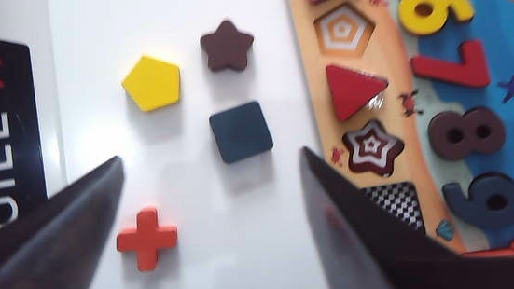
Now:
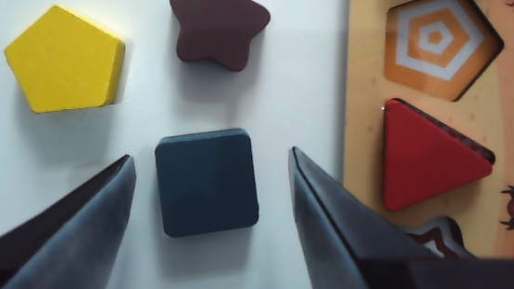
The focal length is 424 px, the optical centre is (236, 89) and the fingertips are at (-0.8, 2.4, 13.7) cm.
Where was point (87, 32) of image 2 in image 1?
[160, 66]
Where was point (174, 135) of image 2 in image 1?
[216, 112]
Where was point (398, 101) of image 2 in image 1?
[332, 65]
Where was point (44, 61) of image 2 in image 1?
[143, 84]
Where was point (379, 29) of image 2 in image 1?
[312, 31]
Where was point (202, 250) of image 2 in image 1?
[246, 172]
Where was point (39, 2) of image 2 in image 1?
[134, 56]
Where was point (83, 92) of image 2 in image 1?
[165, 96]
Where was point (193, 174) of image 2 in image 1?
[232, 127]
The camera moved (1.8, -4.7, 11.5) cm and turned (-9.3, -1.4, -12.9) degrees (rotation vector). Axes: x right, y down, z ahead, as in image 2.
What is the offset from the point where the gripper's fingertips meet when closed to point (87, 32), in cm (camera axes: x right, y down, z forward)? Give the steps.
Match in image 1: (160, 66)
Lens distortion: small
Corrected for the turn = (160, 66) rotated by (9.3, 1.4, 12.9) degrees = (184, -19)
Shift in x = 184 − 87 = 97 px
Pixels from centre = 184 − 236 = -52 px
Depth = (focal length × move right − pixels from centre × move ahead) ÷ shift = (424 × 1.8 − (-52) × 11.5) ÷ 97 = (763.2 − (-598)) ÷ 97 = 1361.2 ÷ 97 = 14.0 cm
Right of the camera = (x − centre x) × depth ÷ focal length = (87 − 236) × 14.0 ÷ 424 = -4.9 cm
Down from the camera = (y − centre y) × depth ÷ focal length = (32 − 89) × 14.0 ÷ 424 = -1.9 cm
Offset = (right, down, depth) − fingertips = (-4.9, -1.9, 14.0) − (-0.8, 2.4, 13.7) = (-4.1, -4.3, 0.3) cm
Between the fingers? no
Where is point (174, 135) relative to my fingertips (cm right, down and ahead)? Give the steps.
Match in image 1: (216, 112)
Lens distortion: small
Corrected for the turn = (216, 112) rotated by (9.3, 1.4, 12.9) degrees = (229, 40)
Shift in y = 40 − 135 = -95 px
Pixels from centre = 40 − 89 = -49 px
Depth = (focal length × move down − pixels from centre × move ahead) ÷ shift = (424 × (-4.7) − (-49) × 11.5) ÷ (-95) = (-1992.8 − (-563.5)) ÷ (-95) = -1429.3 ÷ (-95) = 15.0 cm
Right of the camera = (x − centre x) × depth ÷ focal length = (174 − 236) × 15.0 ÷ 424 = -2.2 cm
Down from the camera = (y − centre y) × depth ÷ focal length = (135 − 89) × 15.0 ÷ 424 = 1.6 cm
Offset = (right, down, depth) − fingertips = (-2.2, 1.6, 15.0) − (-0.8, 2.4, 13.7) = (-1.4, -0.8, 1.3) cm
Between the fingers? no
